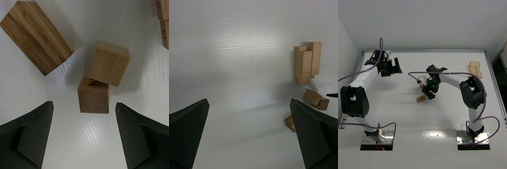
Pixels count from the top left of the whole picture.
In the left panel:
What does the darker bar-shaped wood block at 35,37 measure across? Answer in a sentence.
My estimate is 3.9cm.
